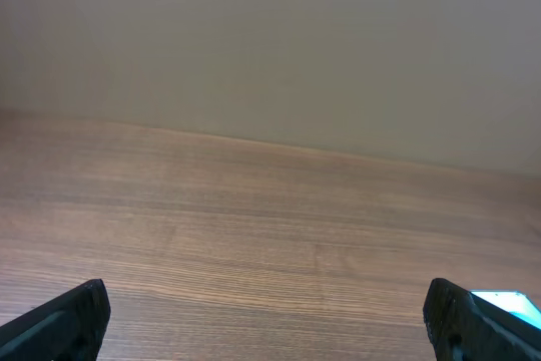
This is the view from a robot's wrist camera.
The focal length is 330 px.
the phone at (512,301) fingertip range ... 367 mm
